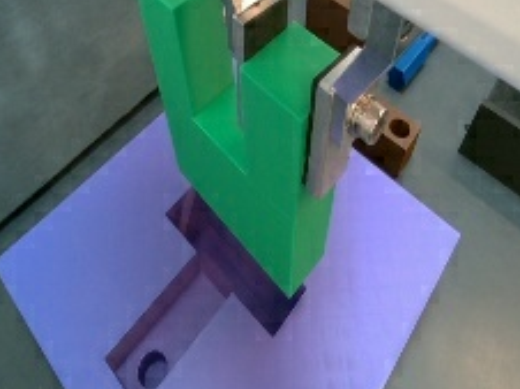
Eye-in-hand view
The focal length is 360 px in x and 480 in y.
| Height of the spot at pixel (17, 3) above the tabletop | 89 mm |
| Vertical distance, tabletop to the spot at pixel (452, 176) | 0 mm |
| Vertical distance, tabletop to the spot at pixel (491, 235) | 0 mm |
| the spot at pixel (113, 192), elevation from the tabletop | 54 mm |
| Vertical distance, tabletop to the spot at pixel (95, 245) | 53 mm |
